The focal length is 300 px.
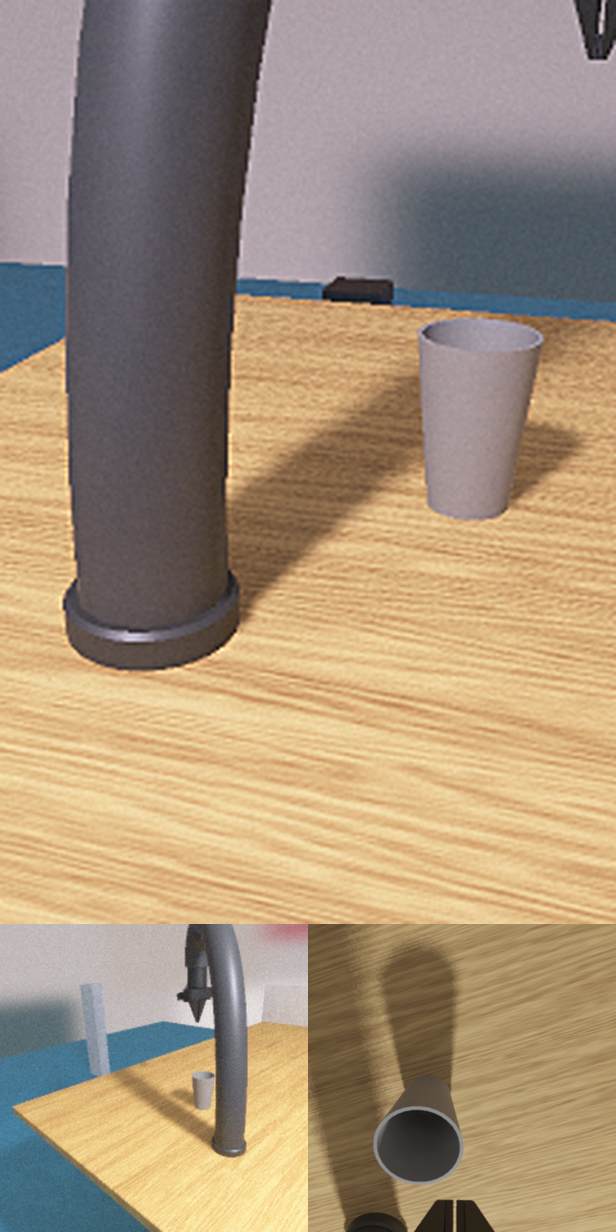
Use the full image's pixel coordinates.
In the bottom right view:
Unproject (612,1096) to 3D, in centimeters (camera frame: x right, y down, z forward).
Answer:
(17.9, 2.2, 37.0)

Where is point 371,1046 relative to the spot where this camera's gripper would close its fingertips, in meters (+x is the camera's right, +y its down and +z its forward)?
(-0.101, -0.071, 0.257)

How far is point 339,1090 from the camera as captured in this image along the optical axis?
356mm

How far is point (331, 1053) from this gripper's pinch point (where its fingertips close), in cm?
30.4

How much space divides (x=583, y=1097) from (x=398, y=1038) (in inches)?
9.06

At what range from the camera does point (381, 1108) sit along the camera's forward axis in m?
0.366

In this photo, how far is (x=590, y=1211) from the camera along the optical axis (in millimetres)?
427

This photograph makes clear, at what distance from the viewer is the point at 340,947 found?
0.305 meters

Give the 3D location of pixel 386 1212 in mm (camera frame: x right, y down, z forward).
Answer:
(-106, 188, 418)

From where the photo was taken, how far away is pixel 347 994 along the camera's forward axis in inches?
12.63

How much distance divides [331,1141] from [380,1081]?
0.354ft

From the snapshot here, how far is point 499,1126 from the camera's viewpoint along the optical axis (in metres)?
0.379

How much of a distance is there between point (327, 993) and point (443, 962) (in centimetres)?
13.0

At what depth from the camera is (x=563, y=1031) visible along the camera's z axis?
0.342m

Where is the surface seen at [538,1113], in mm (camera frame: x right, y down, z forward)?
(94, 44, 375)

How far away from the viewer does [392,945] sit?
0.307 metres

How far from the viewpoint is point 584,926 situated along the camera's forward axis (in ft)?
1.010

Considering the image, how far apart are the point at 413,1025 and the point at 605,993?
0.210m

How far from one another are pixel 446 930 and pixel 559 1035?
0.544 feet

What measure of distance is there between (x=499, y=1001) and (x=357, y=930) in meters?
0.162
